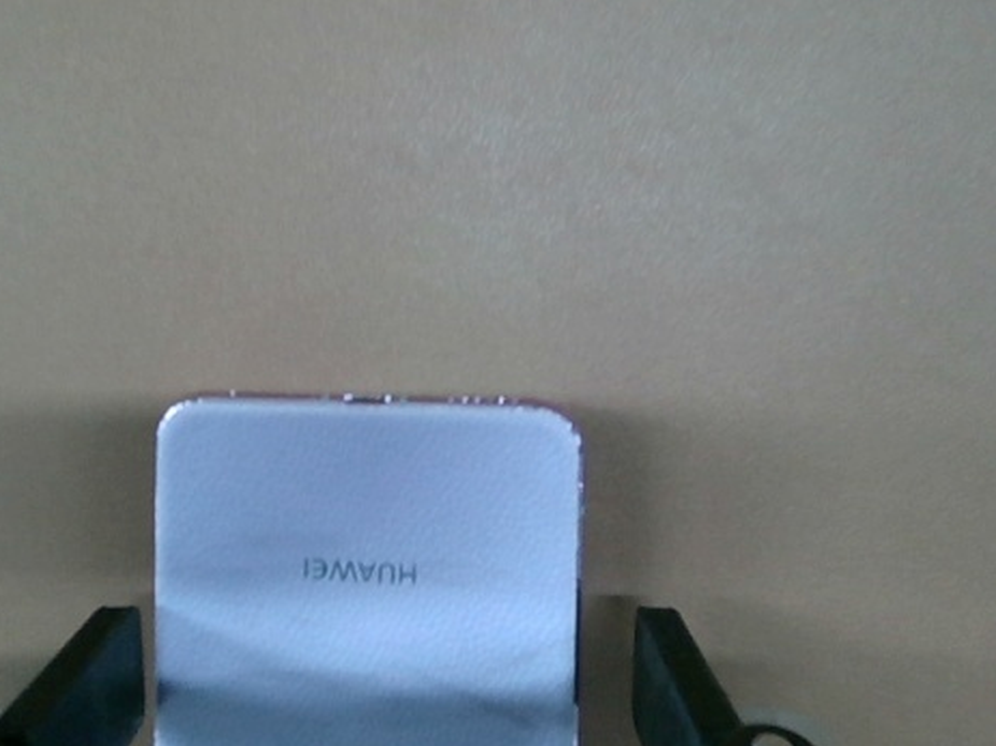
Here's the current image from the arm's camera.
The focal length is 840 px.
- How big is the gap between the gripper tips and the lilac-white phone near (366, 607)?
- Approximately 2.6 cm.
